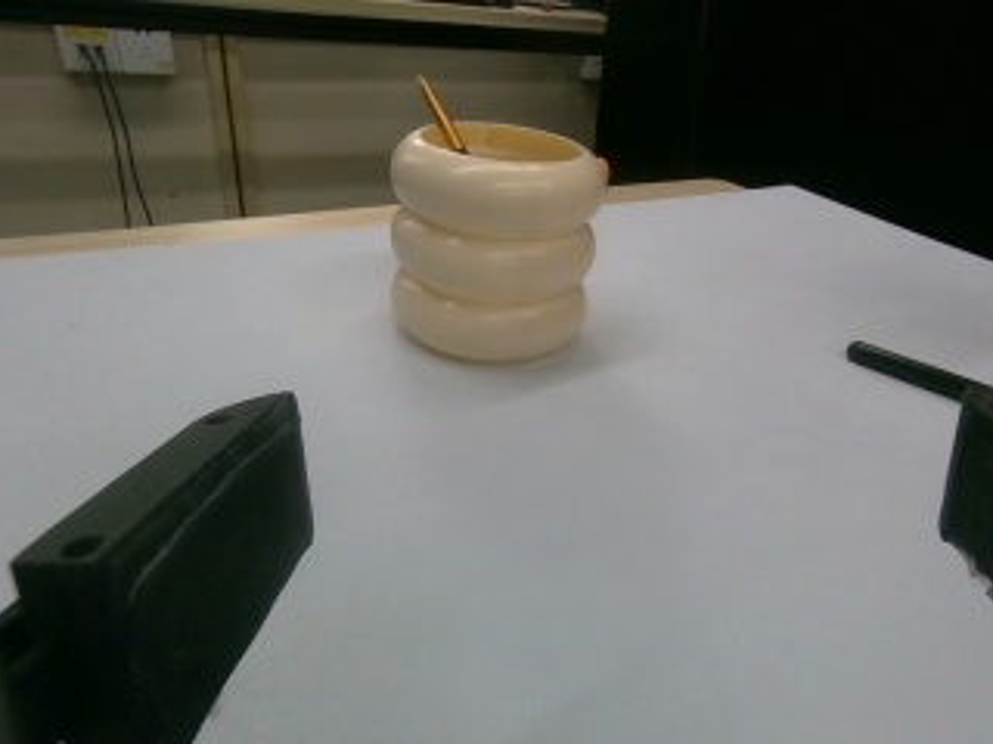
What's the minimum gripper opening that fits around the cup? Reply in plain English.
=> I'd estimate 96mm.
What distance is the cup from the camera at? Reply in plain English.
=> Depth: 297mm.
